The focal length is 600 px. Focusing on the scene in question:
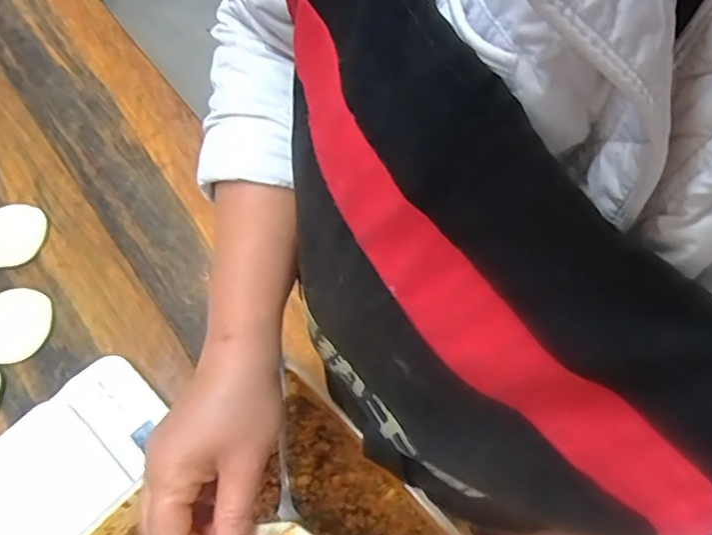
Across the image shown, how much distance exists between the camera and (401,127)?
193mm

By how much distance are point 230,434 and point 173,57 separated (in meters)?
1.765

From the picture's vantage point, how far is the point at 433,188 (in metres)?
0.195

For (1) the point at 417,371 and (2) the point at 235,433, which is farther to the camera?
(2) the point at 235,433

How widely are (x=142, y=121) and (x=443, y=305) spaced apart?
2.030 ft

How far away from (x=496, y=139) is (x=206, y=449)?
23.3cm

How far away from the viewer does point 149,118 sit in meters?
0.726

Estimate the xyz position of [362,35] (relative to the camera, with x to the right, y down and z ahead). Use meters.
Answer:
(0.002, -0.076, 0.192)

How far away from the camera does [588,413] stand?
0.643 ft

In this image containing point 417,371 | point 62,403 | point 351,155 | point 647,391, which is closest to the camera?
point 647,391

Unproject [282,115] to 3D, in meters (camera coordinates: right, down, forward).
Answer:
(-0.043, -0.088, 0.347)

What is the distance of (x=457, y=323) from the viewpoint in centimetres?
20.9

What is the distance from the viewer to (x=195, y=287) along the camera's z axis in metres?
0.635

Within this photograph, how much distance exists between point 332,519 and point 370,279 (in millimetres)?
328

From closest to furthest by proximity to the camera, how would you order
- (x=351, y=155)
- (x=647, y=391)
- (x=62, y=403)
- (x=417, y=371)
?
(x=647, y=391) → (x=351, y=155) → (x=417, y=371) → (x=62, y=403)

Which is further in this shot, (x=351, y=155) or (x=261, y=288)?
(x=261, y=288)

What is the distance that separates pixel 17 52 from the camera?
0.789 metres

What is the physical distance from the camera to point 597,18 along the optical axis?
0.118 meters

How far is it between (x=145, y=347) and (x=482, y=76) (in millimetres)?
530

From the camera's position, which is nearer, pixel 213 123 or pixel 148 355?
pixel 213 123

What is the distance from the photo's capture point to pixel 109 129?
0.726 metres

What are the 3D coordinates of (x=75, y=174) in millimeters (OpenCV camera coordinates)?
(-325, -109, 712)

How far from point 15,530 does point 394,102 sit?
1.714ft
